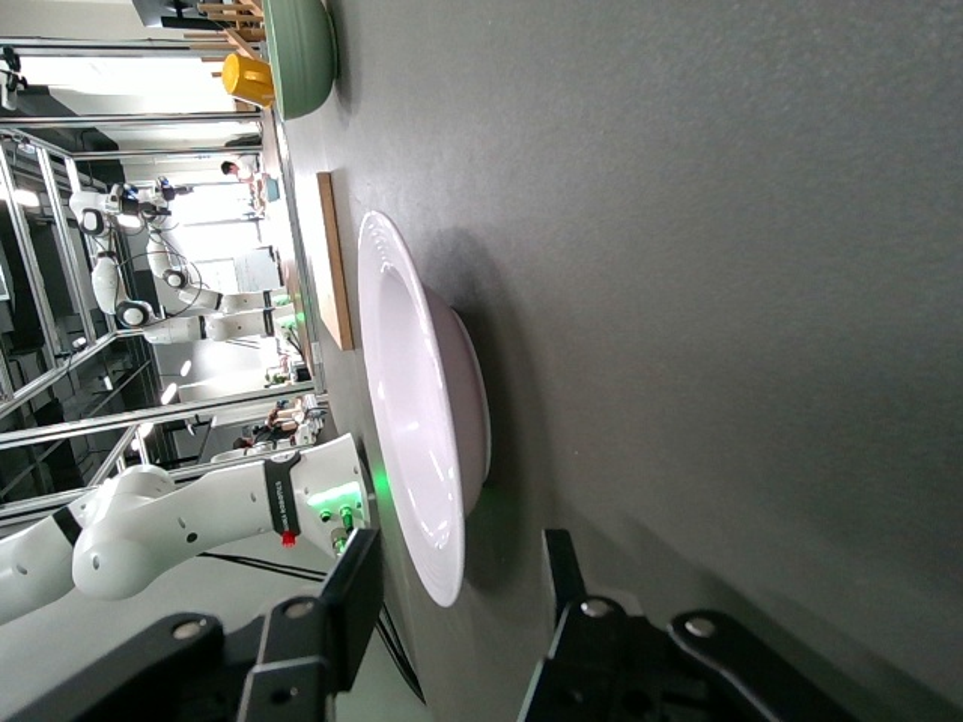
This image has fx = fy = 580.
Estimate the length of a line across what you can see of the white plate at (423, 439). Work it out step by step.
Actual span ≈ 15.4 cm
Opposite edges: (392, 224), (463, 567)
Span in pixels = √((463 - 392)² + (567 - 224)²) = 350 px
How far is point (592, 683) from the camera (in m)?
0.09
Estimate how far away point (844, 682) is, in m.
0.11
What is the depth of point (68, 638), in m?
0.88
